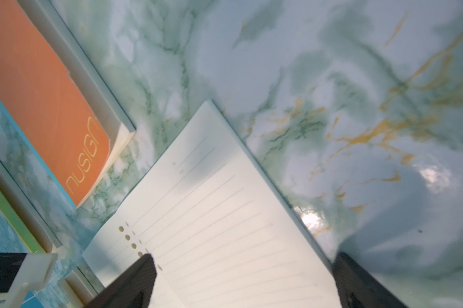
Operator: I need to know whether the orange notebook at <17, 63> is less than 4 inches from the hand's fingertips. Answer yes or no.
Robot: no
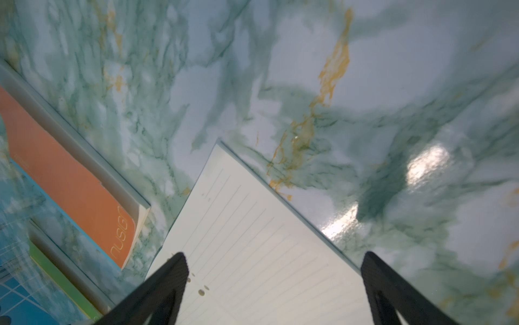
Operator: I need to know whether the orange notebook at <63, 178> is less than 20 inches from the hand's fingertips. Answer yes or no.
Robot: yes
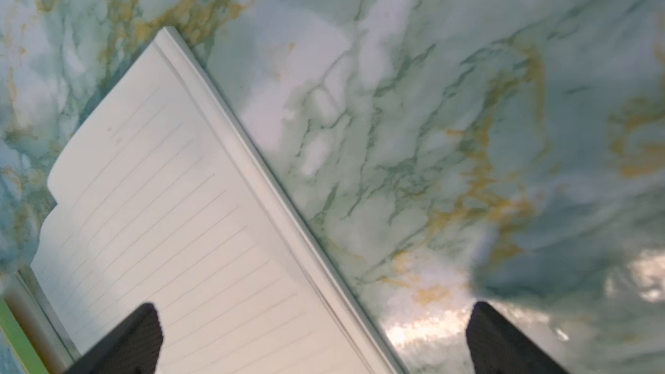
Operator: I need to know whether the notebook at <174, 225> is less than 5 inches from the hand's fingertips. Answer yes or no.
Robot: yes
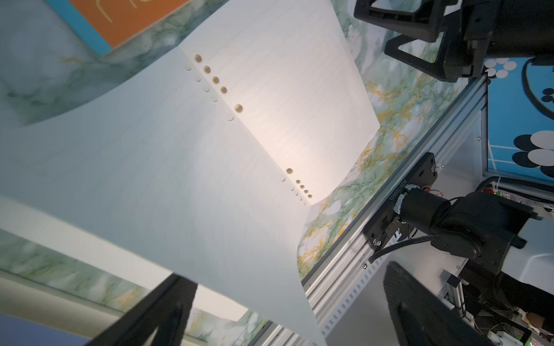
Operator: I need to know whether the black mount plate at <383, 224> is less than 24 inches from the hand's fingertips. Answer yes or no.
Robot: yes
